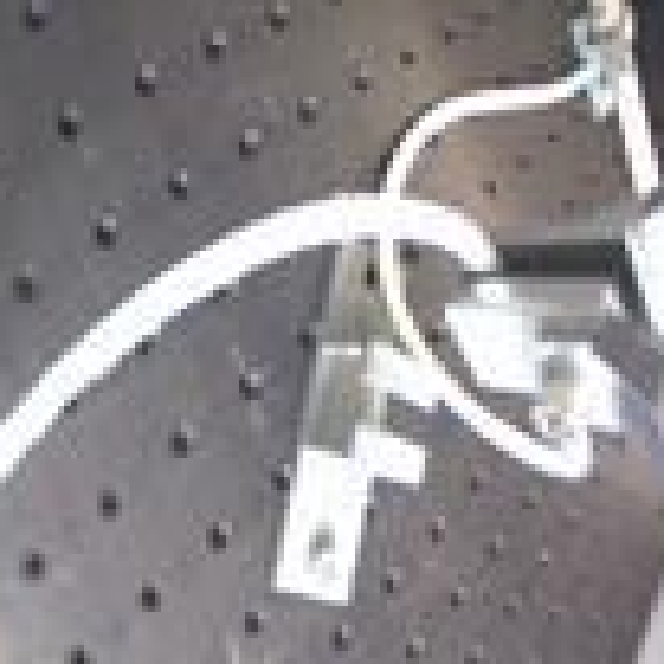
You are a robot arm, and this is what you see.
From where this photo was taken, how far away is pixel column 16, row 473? 16.2 cm
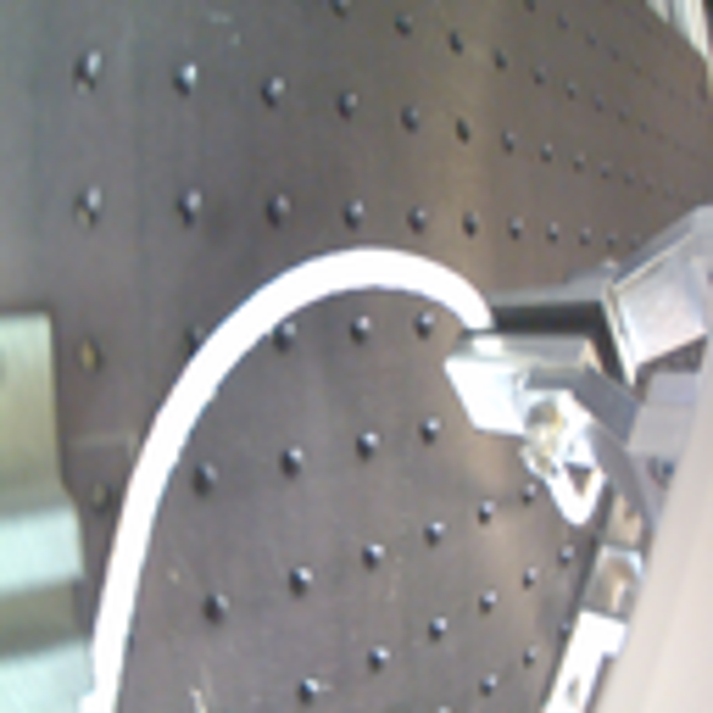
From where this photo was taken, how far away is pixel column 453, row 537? 18.4 cm
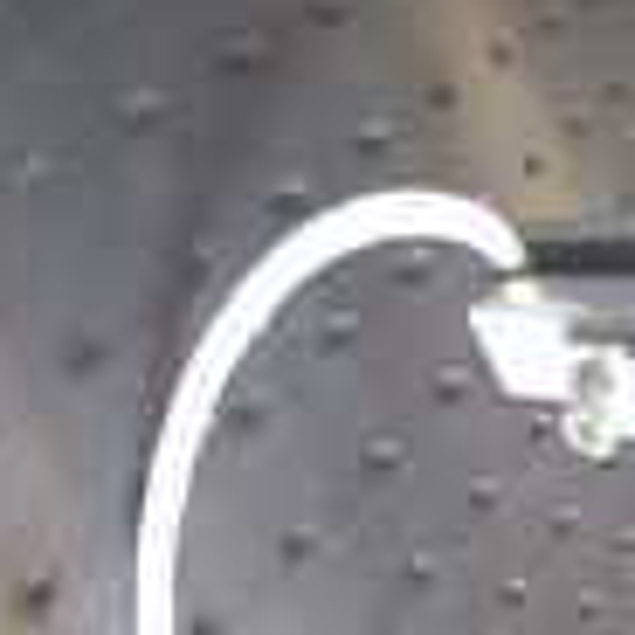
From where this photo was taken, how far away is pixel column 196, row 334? 14.0 cm
